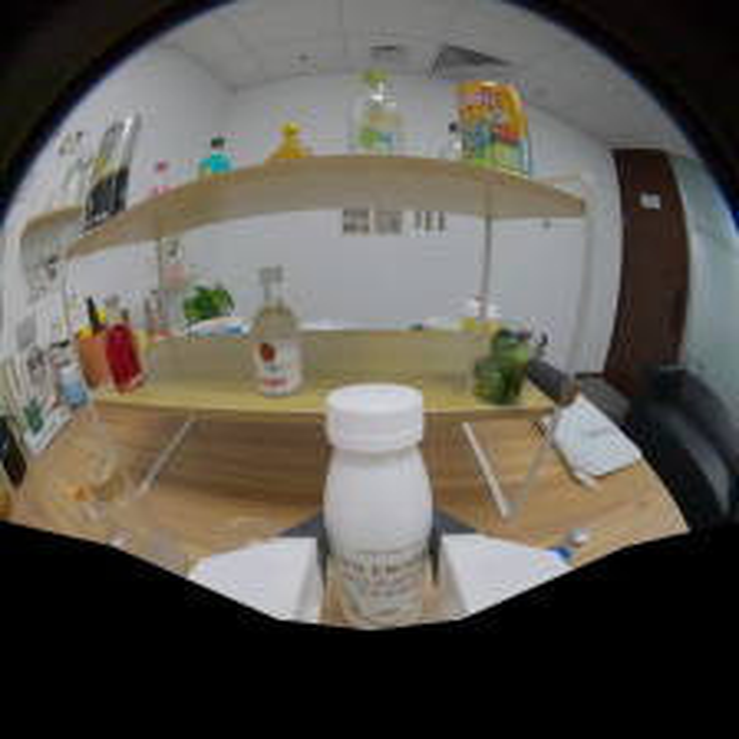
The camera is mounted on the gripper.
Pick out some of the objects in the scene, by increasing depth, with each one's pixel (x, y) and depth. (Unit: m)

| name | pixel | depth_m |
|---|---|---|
| clear glass liquor bottle | [275, 331] | 0.194 |
| clear bottle with green cap | [216, 163] | 0.222 |
| glass bottle with cork | [291, 146] | 0.225 |
| wooden two-tier shelf | [212, 377] | 0.249 |
| white notebook | [588, 440] | 0.363 |
| green potted plant | [209, 301] | 1.268 |

